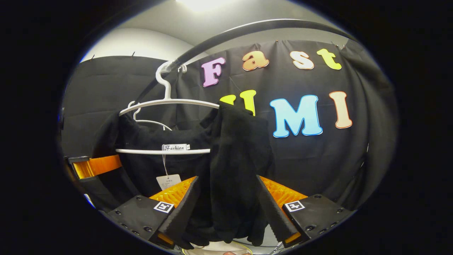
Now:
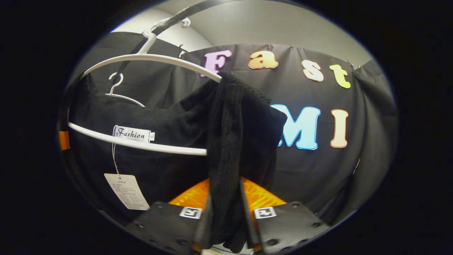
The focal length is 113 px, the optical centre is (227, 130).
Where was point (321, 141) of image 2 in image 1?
[325, 125]
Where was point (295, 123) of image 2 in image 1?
[297, 113]
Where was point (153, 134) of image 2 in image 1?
[188, 145]
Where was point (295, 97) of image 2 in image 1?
[291, 88]
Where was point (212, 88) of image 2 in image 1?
[216, 112]
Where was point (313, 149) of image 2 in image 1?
[319, 133]
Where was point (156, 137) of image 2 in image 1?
[191, 147]
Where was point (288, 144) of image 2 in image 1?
[295, 133]
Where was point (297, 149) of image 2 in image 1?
[304, 136]
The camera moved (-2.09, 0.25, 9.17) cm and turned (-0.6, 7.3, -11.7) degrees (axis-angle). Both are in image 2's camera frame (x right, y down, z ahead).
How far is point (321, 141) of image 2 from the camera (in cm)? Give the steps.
Same point in image 1: (325, 125)
Lens distortion: too large to triangulate
Depth ≈ 53.7 cm
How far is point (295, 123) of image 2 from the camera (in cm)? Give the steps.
Same point in image 1: (297, 113)
Lens distortion: too large to triangulate
Depth ≈ 60.8 cm
